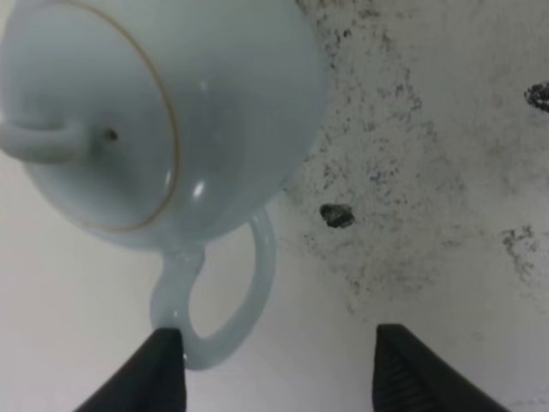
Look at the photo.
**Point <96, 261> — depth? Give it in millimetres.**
247 millimetres

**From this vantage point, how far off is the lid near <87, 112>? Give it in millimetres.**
109 millimetres

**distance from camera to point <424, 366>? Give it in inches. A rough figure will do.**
4 inches

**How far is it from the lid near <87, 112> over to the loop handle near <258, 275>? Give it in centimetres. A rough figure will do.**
11 centimetres

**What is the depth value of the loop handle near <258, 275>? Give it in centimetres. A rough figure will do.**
20 centimetres

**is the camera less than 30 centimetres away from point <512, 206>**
Yes

